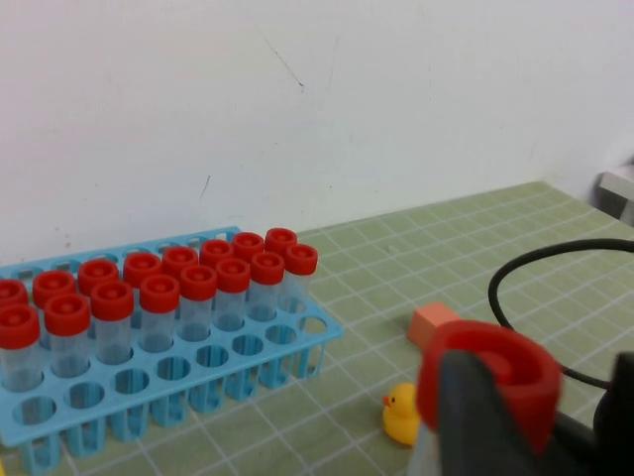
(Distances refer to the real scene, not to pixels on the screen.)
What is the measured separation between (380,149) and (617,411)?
0.704 metres

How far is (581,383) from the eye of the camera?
60.7 cm

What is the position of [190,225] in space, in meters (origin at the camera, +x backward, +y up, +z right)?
(-0.668, 0.021, -0.142)

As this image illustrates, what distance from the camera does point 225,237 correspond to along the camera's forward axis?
661mm

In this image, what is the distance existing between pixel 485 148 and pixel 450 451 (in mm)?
934

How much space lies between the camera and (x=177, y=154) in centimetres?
61.2

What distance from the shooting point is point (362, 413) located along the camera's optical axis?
1.706 feet

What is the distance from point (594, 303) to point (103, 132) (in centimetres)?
60.4

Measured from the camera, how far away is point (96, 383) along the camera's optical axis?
434mm

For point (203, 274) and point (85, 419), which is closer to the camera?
point (85, 419)

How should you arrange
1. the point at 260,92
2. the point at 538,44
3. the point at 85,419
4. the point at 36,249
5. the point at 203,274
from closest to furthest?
1. the point at 85,419
2. the point at 203,274
3. the point at 36,249
4. the point at 260,92
5. the point at 538,44

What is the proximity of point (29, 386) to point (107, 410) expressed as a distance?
0.057m

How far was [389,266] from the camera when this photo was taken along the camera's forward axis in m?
0.756

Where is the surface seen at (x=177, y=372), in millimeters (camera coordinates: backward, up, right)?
(-470, -100, -110)

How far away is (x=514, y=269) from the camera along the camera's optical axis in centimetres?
79.9

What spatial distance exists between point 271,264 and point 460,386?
430 millimetres

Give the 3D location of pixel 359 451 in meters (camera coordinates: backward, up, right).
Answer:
(-0.481, -0.165, 0.032)

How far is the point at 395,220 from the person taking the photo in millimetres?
876

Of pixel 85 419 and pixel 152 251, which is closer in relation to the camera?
pixel 85 419

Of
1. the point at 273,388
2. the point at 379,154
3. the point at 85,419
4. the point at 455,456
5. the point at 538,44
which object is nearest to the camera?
the point at 455,456

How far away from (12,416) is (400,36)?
569 millimetres

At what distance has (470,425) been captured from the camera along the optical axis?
84 millimetres

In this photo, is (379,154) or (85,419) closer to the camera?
(85,419)
